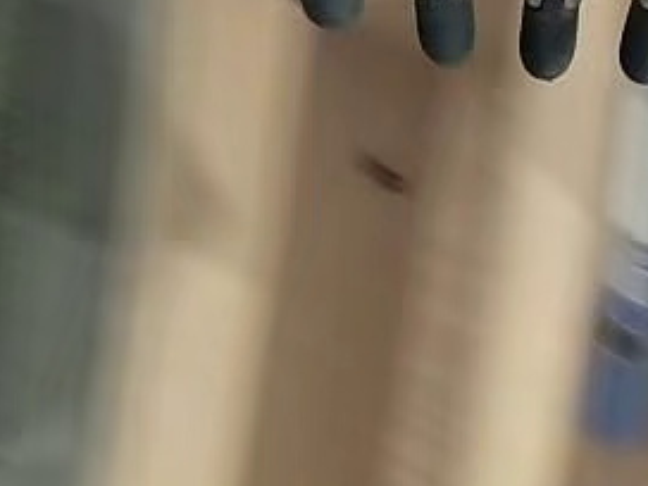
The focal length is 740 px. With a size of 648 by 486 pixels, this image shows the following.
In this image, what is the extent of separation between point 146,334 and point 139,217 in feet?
0.347

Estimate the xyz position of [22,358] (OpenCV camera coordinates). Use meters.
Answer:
(-0.259, 0.103, 0.751)

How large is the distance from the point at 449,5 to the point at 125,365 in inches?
24.85

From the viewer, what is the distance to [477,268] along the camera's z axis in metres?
0.460

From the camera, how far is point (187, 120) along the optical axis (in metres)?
0.719

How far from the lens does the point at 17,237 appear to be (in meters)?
0.725

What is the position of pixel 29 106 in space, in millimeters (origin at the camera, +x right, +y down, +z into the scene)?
(-239, -116, 707)

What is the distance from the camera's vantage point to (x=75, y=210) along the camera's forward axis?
749 mm

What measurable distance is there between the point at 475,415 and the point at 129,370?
0.371 metres

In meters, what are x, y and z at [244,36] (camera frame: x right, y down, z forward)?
(-0.070, -0.192, 0.733)

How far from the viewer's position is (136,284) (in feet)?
2.388

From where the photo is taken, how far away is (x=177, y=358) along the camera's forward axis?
2.483 feet

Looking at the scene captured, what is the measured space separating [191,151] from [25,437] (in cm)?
30.3

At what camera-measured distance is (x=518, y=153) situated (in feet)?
1.472

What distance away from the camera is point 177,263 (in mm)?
739

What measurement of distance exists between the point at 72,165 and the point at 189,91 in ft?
0.406

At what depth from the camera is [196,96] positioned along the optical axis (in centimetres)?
71.9
